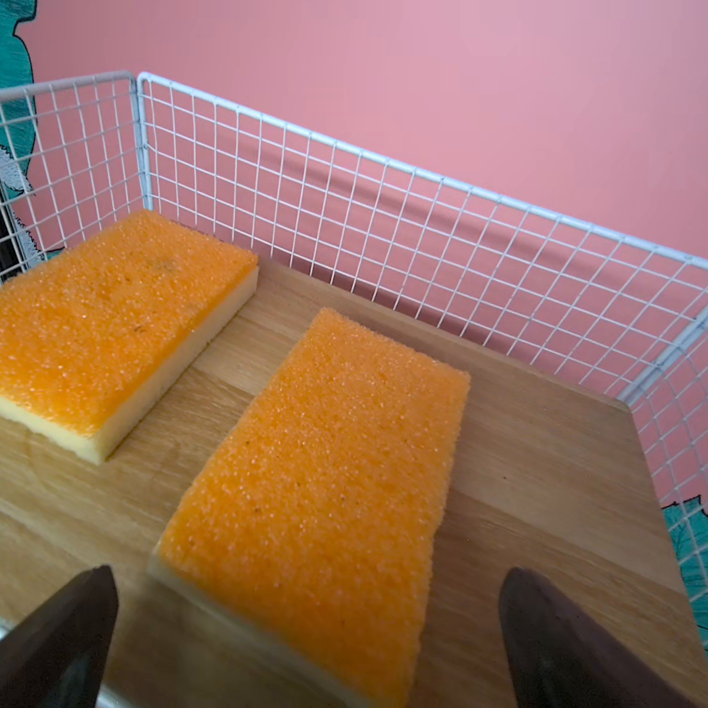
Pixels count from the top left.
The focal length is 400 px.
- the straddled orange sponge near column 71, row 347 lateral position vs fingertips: left: 0.078 m
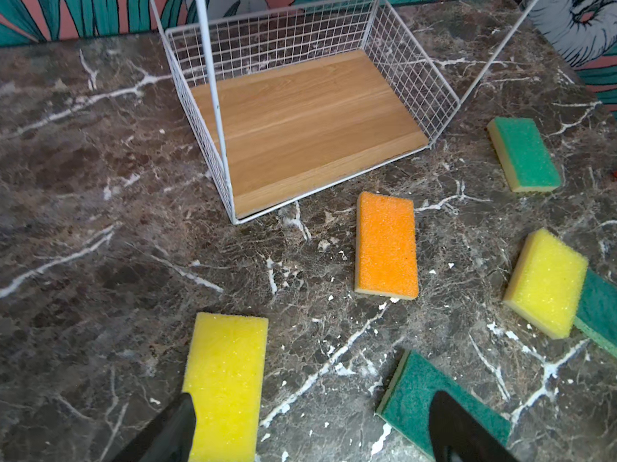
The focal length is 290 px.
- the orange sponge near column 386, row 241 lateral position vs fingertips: right: 0.094 m
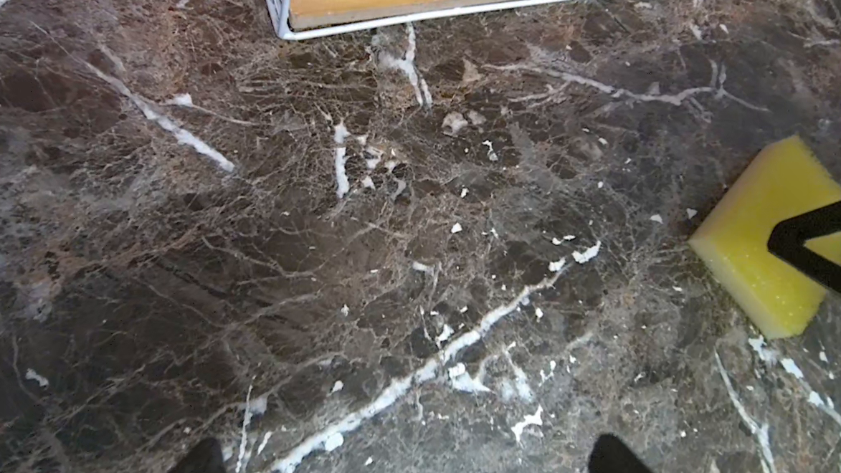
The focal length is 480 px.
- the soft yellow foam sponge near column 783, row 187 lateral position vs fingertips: right: 0.244 m
